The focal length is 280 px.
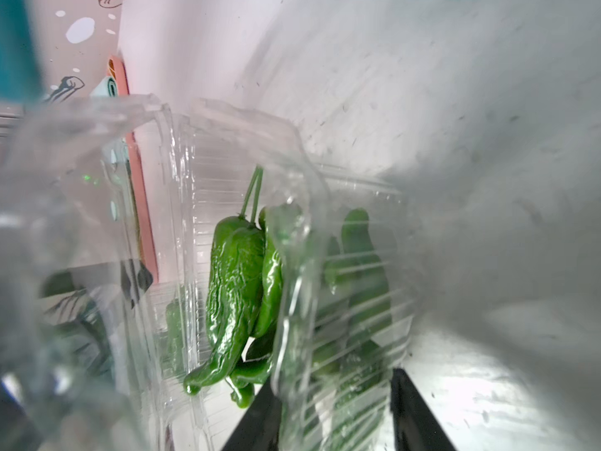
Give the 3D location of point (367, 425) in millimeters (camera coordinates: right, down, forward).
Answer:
(25, 66, 98)

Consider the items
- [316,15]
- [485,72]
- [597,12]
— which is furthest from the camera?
[316,15]

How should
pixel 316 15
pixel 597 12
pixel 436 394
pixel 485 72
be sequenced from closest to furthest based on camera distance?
1. pixel 597 12
2. pixel 485 72
3. pixel 436 394
4. pixel 316 15

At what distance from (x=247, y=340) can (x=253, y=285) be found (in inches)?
0.95

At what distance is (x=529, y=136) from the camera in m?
0.071

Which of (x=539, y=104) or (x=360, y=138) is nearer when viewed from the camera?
(x=539, y=104)

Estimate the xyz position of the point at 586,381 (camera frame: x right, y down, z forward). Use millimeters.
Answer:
(81, 41, 69)

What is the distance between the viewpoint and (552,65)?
0.065m

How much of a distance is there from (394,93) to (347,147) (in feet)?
0.100

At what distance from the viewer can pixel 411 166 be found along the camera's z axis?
0.102 meters

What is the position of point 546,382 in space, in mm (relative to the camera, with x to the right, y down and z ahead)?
(76, 45, 77)

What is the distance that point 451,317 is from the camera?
99 mm

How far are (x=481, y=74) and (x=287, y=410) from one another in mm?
110

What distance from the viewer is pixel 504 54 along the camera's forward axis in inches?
2.89

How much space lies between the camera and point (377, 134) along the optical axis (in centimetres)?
11.2

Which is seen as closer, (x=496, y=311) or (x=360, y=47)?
(x=496, y=311)

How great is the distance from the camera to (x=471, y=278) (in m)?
0.091

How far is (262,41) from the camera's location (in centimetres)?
16.9

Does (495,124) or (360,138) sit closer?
(495,124)

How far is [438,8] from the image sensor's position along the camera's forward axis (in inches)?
3.40

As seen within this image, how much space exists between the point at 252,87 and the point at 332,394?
0.558 feet

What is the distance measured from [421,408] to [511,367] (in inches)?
1.55

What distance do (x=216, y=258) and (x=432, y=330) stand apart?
0.308 feet
